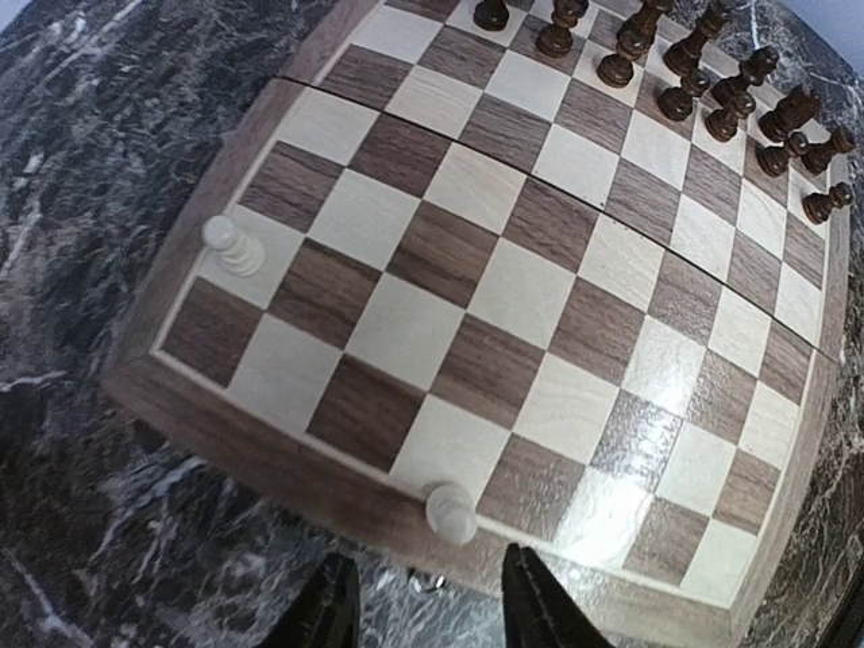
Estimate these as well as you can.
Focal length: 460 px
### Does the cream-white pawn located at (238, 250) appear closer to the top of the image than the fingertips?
Yes

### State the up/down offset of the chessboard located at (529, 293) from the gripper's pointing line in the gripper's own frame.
Up by 1.3 inches

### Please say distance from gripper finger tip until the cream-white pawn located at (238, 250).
Around 4.3 inches

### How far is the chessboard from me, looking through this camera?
Around 6.2 inches

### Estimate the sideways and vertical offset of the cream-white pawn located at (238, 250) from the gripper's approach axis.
Left by 2.4 inches / up by 2.1 inches

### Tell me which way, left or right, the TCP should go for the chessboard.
Right

